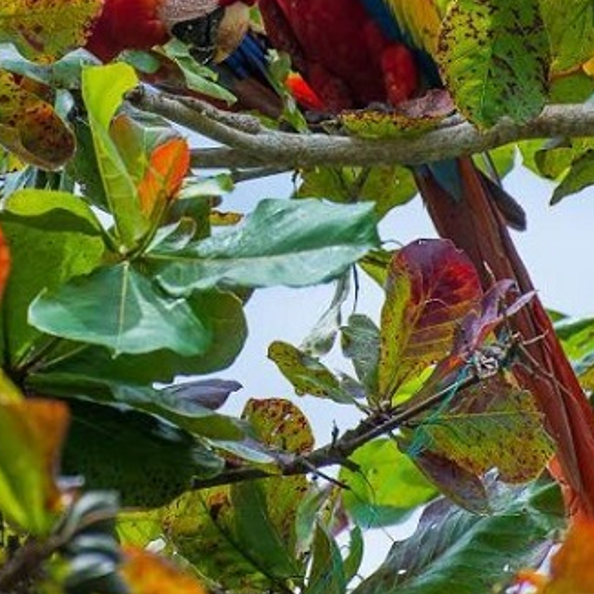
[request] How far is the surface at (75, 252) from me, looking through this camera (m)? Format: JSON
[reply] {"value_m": 2.82}
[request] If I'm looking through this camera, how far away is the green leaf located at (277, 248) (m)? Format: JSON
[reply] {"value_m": 2.78}
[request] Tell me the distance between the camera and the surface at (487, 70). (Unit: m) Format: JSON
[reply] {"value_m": 3.58}
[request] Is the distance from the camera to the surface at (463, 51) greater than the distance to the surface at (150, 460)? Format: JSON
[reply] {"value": true}
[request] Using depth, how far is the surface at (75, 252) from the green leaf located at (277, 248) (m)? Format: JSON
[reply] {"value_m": 0.21}
